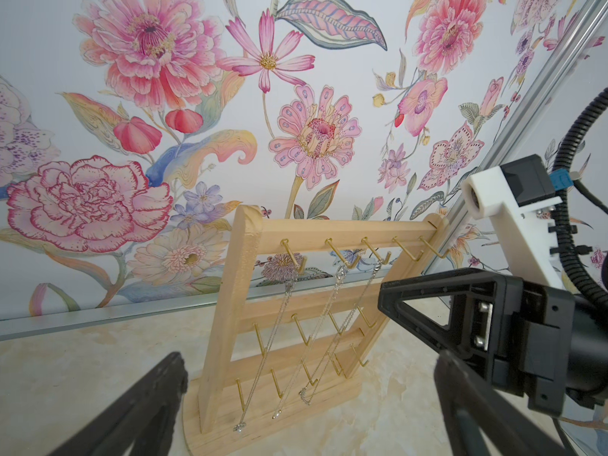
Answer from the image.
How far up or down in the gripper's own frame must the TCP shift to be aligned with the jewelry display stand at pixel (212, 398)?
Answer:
The TCP, moving up or down in the gripper's own frame to center on the jewelry display stand at pixel (212, 398), needs to go 168 millimeters down.
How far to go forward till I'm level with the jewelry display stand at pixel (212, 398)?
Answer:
The jewelry display stand at pixel (212, 398) is 88 millimeters ahead.
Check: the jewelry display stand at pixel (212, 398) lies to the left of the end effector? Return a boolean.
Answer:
true
